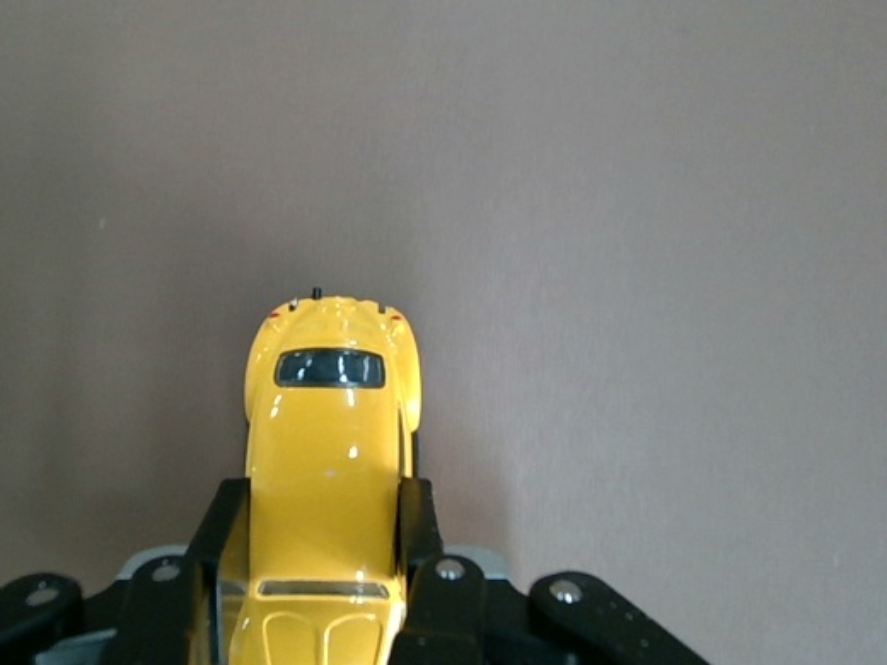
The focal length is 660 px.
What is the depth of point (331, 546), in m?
0.136
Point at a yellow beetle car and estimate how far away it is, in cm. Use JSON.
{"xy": [335, 365], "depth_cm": 14.6}
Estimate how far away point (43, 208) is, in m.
0.197
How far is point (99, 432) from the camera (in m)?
0.185
